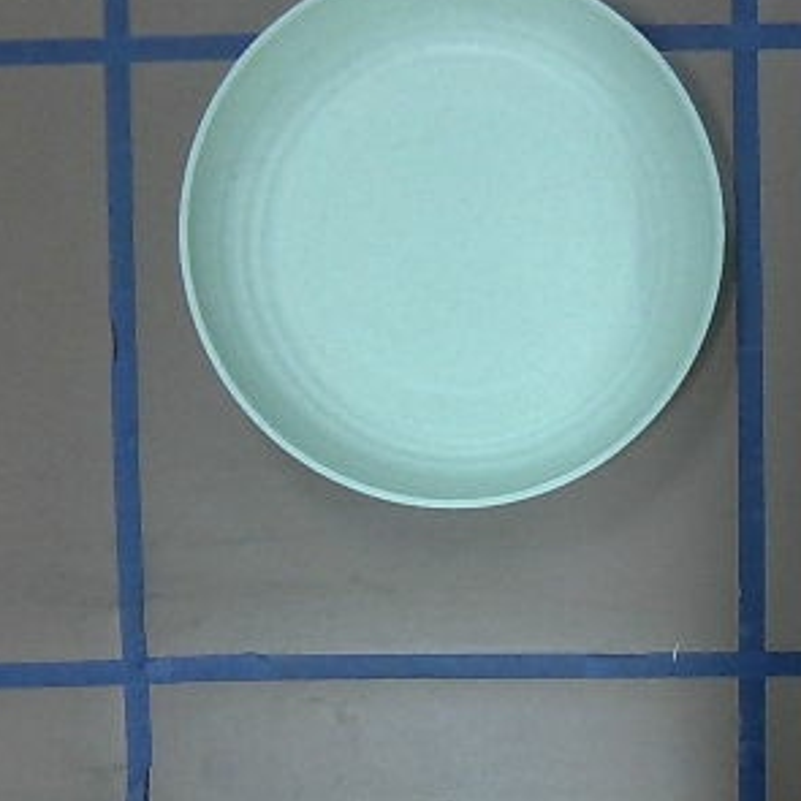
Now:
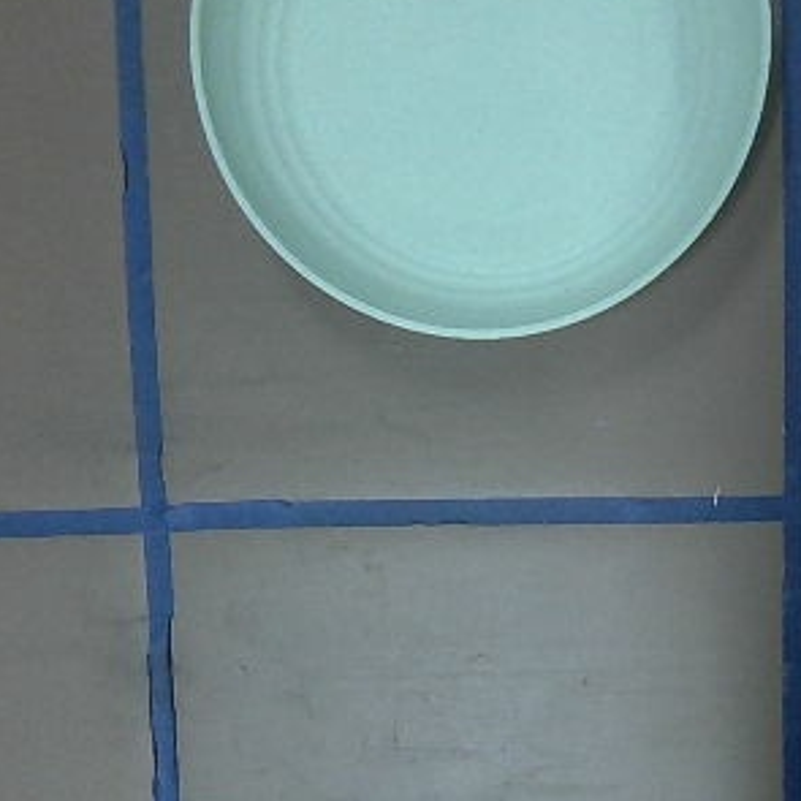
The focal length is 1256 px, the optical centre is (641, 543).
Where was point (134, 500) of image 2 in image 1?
[115, 653]
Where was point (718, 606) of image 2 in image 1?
[676, 758]
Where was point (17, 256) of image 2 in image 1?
[8, 421]
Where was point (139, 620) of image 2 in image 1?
[118, 769]
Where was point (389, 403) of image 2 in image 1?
[363, 563]
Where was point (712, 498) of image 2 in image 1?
[671, 654]
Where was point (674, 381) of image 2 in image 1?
[635, 544]
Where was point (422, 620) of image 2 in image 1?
[392, 770]
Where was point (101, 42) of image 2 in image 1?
[94, 222]
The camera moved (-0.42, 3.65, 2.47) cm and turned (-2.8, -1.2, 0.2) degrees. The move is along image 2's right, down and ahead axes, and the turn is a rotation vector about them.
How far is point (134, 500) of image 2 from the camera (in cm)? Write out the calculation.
Match in image 1: (115, 653)
Lens distortion: small
With the camera's turn undone = (115, 653) rotated by (2.8, 1.2, -0.2) degrees = (148, 592)
Disparity in y = 592 - 500 = 92 px
Pixels from centre = 592 - 543 = 49 px
Depth = (focal length × move down - pixels from centre × move ahead) / disparity = (1256 × 3.65 - 49 × 2.47) / 92 = (4584.4 - 121.03) / 92 = 4463.37 / 92 = 48.5 cm
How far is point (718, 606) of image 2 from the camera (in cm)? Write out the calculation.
Match in image 1: (676, 758)
Lens distortion: small
With the camera's turn undone = (676, 758) rotated by (2.8, 1.2, -0.2) degrees = (703, 695)
Disparity in y = 695 - 606 = 89 px
Pixels from centre = 695 - 543 = 152 px
Depth = (focal length × move down - pixels from centre × move ahead) / disparity = (1256 × 3.65 - 152 × 2.47) / 89 = (4584.4 - 375.44) / 89 = 4208.96 / 89 = 47.3 cm
